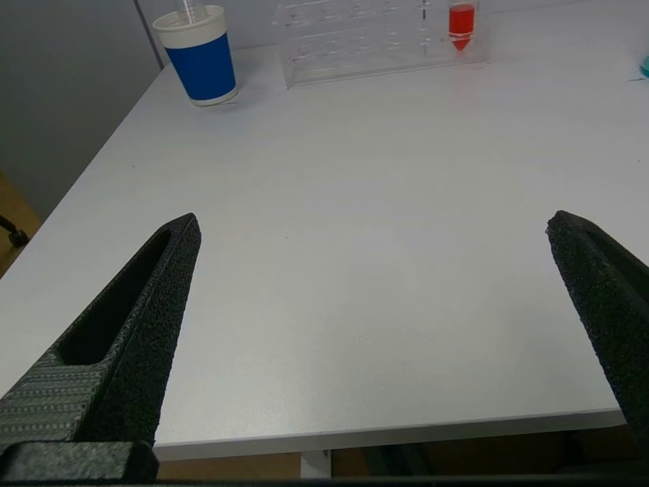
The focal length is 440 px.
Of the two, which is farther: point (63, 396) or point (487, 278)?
point (487, 278)

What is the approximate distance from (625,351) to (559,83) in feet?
1.437

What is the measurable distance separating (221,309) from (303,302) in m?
0.054

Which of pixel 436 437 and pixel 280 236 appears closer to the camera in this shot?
pixel 436 437

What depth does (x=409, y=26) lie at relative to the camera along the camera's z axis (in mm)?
567

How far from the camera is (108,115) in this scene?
84.3 cm

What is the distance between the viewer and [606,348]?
9.1cm

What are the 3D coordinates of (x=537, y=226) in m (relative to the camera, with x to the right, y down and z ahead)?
(0.145, -0.011, 0.295)

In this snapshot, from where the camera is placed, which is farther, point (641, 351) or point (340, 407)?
point (340, 407)

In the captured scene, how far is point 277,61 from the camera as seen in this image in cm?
62.3

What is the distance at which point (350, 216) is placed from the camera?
1.110 feet

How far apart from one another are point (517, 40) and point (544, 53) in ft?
0.180

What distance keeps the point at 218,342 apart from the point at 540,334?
18.5 cm

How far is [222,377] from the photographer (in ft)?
0.830

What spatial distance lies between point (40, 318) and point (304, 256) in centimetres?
18.7

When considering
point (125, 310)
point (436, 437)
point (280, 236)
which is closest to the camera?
point (125, 310)

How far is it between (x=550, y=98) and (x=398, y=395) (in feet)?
1.133

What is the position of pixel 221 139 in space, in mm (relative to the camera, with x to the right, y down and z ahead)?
(-107, -109, 468)

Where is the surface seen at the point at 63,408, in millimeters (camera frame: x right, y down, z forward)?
(-39, 25, 68)

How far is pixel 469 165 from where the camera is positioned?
14.14 inches

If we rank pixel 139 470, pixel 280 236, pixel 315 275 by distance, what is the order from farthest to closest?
pixel 280 236 → pixel 315 275 → pixel 139 470

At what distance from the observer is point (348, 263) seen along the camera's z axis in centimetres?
30.1

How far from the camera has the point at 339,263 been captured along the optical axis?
30.2 cm
